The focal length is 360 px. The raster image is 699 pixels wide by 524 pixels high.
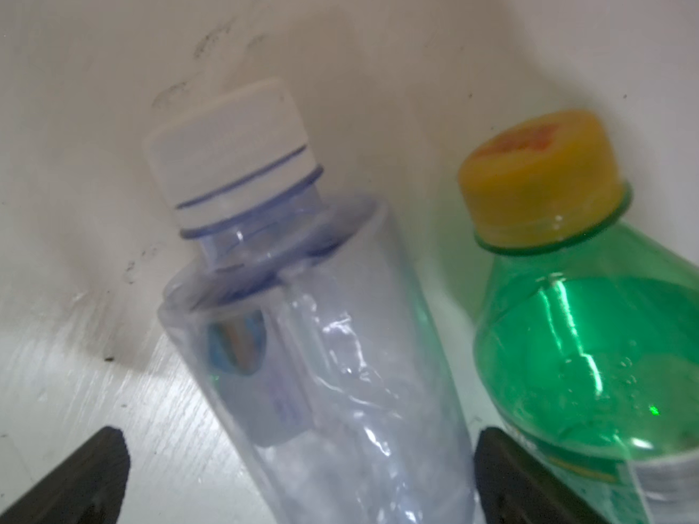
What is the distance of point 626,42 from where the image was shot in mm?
122

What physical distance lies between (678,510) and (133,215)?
5.85 inches

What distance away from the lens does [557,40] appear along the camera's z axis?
0.115 m

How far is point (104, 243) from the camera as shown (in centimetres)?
9.3

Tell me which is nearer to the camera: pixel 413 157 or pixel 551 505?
pixel 551 505

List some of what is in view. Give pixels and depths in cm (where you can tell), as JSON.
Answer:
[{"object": "green bottle", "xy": [610, 359], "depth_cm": 9.0}, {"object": "crushed clear bottle", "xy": [307, 346]}]

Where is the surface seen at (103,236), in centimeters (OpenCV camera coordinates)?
(-7.0, -0.7, 9.3)

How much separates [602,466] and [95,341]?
0.137m

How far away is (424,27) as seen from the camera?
0.103 metres

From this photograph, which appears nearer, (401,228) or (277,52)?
(277,52)

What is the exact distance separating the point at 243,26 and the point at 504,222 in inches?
3.15

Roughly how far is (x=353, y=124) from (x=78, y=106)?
7.4 cm

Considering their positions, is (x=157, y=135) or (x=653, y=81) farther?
(x=653, y=81)

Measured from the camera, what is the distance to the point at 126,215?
93 mm

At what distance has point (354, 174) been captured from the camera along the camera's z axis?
4.30 inches

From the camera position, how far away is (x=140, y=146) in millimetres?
89

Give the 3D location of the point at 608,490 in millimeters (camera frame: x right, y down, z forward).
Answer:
(60, 50, 96)

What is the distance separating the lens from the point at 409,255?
0.123m
